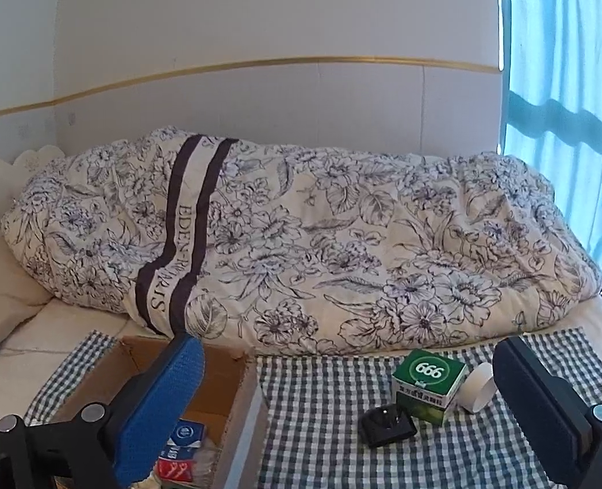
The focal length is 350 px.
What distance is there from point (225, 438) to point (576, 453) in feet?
1.10

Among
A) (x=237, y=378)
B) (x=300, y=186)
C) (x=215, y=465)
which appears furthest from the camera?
(x=300, y=186)

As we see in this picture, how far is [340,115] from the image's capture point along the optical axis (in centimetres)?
126.1

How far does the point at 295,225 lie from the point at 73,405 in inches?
25.40

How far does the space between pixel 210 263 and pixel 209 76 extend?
2.762 ft

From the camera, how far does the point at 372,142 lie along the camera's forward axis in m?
1.29

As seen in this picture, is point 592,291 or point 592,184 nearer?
point 592,291

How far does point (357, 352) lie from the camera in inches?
24.39

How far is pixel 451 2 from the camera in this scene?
40.25 inches

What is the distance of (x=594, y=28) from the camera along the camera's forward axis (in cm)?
95.2

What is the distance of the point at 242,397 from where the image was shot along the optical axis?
378 millimetres

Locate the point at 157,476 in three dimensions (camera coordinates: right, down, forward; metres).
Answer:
(-0.190, 0.287, 0.349)

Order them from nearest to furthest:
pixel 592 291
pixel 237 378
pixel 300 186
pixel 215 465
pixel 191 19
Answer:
1. pixel 215 465
2. pixel 237 378
3. pixel 592 291
4. pixel 300 186
5. pixel 191 19

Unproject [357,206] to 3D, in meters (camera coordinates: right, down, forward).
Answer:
(0.138, -0.092, 0.855)

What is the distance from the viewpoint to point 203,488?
1.154 ft

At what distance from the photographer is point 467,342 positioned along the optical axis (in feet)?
1.96

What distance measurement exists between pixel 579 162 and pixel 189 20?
1828mm

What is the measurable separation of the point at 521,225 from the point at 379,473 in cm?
59.2

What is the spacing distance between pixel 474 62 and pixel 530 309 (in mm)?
1015

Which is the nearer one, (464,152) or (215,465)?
(215,465)

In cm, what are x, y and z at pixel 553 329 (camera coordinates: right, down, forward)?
(51.5, 18.3, 58.2)

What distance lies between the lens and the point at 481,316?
0.59m

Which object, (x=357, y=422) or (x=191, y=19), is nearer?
(x=357, y=422)
